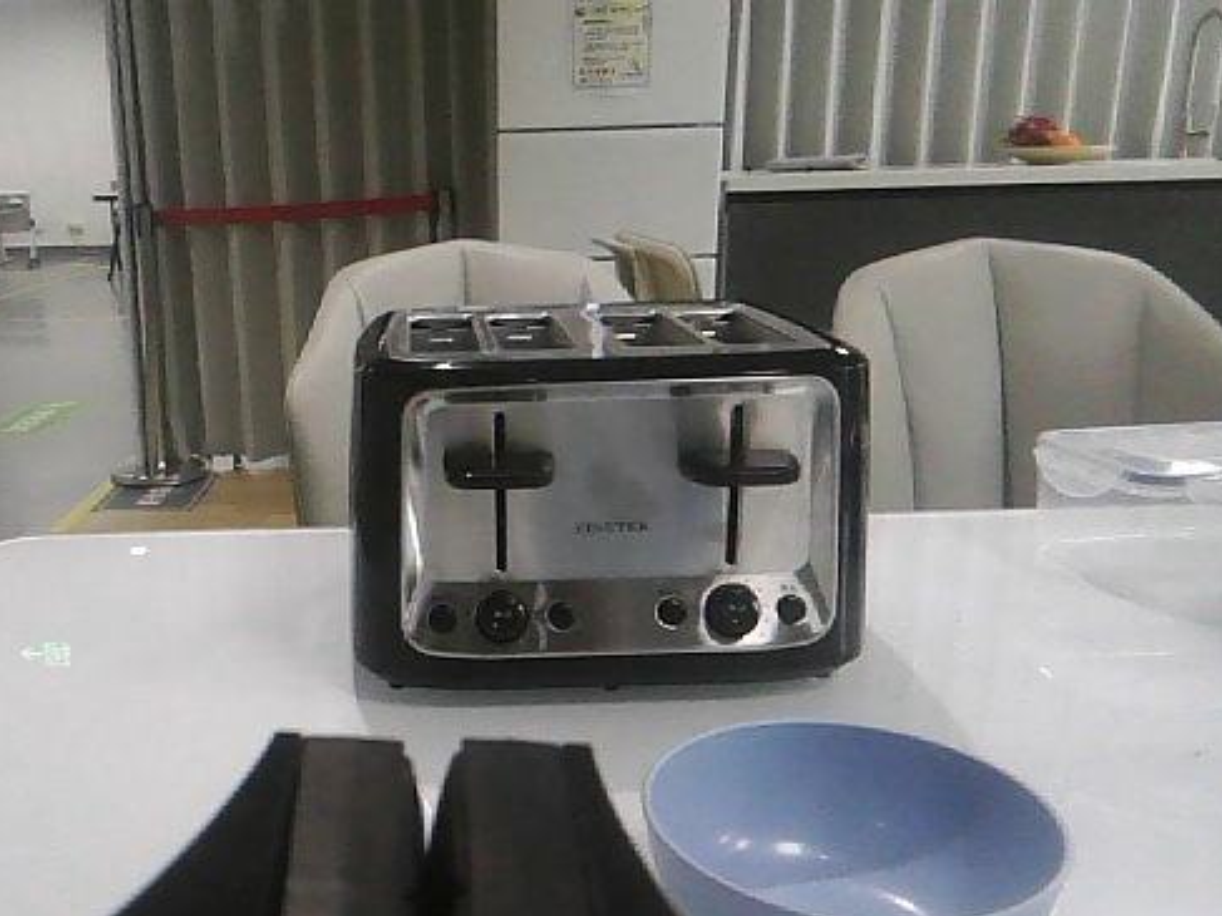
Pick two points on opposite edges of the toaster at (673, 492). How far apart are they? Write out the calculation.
Physical size ≈ 24.7 cm
Opposite edges: (353, 499), (864, 489)
Apparent size = √((864 - 353)² + (499 - 489)²) = 511 px
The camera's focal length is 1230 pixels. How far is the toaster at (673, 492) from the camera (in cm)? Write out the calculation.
Distance = focal length × physical size / apparent size = 1230 × 24.7 / 511 = 59.5 cm
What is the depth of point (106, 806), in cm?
52.6
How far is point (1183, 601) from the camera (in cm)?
71.1
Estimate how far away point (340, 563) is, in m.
0.832
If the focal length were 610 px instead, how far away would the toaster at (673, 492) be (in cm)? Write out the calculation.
Distance = focal length × physical size / apparent size = 610 × 24.7 / 511 = 29.5 cm
